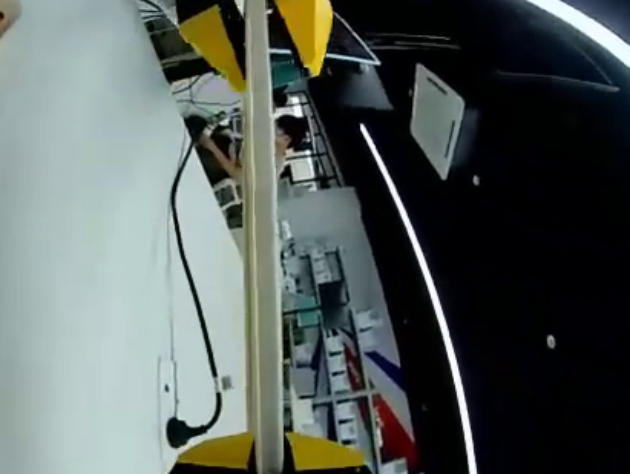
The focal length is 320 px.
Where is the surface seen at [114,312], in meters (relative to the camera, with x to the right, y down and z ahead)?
(-0.177, 0.062, 0.240)

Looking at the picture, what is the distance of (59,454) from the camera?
118 mm

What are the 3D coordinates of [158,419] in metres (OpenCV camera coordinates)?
(-0.159, 0.186, 0.266)

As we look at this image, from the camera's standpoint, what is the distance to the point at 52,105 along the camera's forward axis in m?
0.178

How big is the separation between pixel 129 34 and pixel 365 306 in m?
5.029

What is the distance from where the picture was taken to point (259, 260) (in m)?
0.082

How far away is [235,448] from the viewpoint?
8.2 cm

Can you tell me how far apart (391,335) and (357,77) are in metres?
4.174

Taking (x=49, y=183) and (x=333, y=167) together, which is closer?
(x=49, y=183)

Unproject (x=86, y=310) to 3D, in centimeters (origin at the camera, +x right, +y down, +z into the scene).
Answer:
(-17.5, 5.1, 19.9)

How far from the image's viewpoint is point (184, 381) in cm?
36.3

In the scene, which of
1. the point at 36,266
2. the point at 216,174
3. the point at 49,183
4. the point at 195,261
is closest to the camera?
the point at 36,266

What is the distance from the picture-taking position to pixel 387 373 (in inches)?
182.20

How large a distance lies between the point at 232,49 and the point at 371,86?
1.818 metres

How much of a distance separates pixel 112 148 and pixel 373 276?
5099 millimetres

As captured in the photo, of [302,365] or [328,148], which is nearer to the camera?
[302,365]

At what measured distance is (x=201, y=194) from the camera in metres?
0.624

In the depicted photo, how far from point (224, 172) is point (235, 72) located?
2112mm

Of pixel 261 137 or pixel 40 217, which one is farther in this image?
pixel 40 217

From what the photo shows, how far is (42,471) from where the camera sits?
9.7 centimetres

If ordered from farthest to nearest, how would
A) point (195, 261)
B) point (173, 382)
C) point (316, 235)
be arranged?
point (316, 235) > point (195, 261) > point (173, 382)

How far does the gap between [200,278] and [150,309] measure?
0.209 m

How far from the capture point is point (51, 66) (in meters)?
0.172
